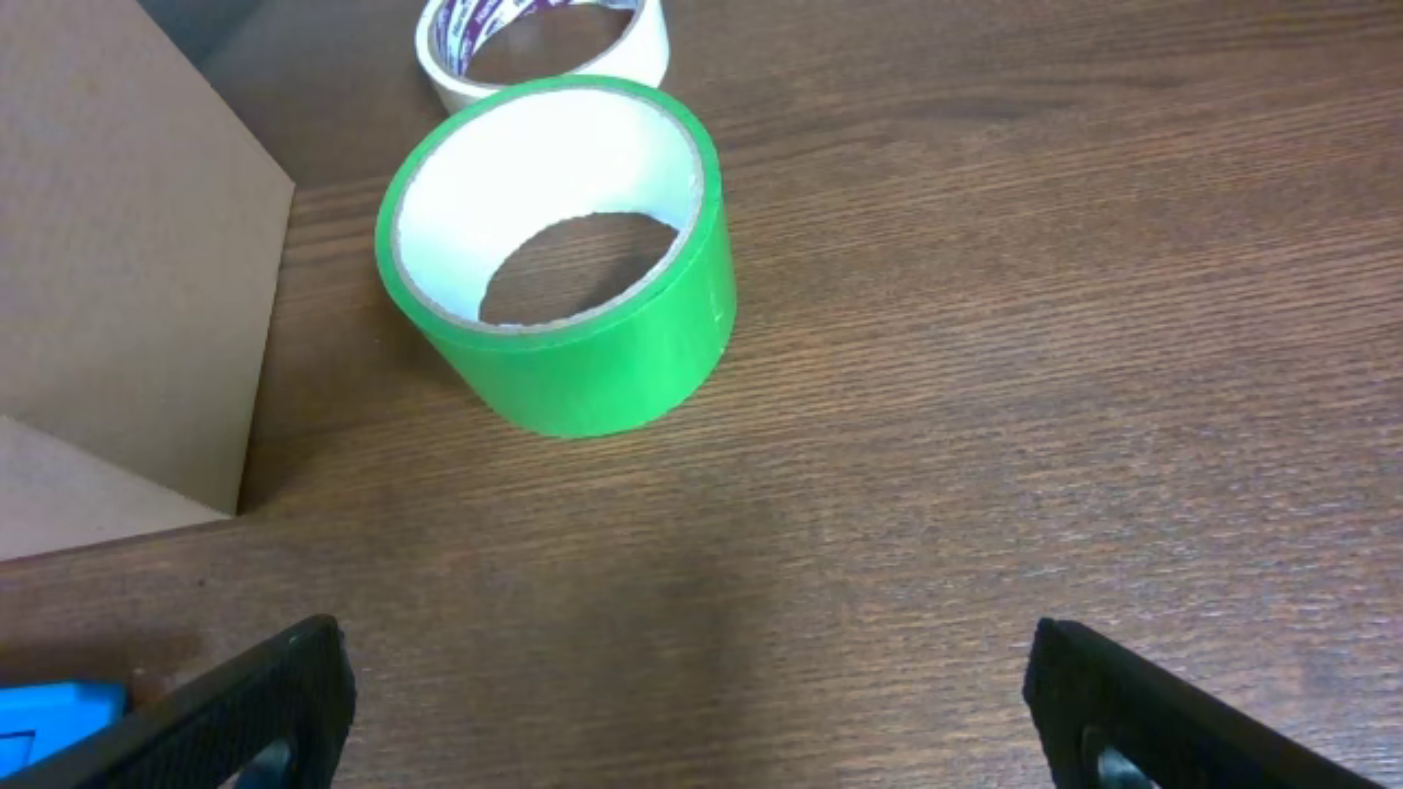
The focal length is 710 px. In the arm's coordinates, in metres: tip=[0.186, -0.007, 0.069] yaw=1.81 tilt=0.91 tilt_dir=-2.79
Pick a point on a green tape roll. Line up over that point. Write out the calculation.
Green tape roll: pixel (577, 145)
Where the gripper would land: (741, 699)
Error right in the image ≈ -0.044 m
Error up in the image ≈ 0.152 m
Image right, in the arm's axes = (cos(yaw), sin(yaw)) = (cos(1.81), sin(1.81)) = (-0.237, 0.972)
Image up, in the arm's axes = (-sin(yaw), cos(yaw)) = (-0.972, -0.237)
Move = error right × image right + error up × image up = -0.044 × (-0.237, 0.972) + 0.152 × (-0.972, -0.237) = (-0.137, -0.079) m
Goal = tip + move = (0.186, -0.007) + (-0.137, -0.079) = (0.049, -0.086) m
Distance to move = √((-0.137)² + (-0.079)²) = 0.158 m
Lined up to begin with (within 0.02 m)? 0.158 ≥ 0.02, so no
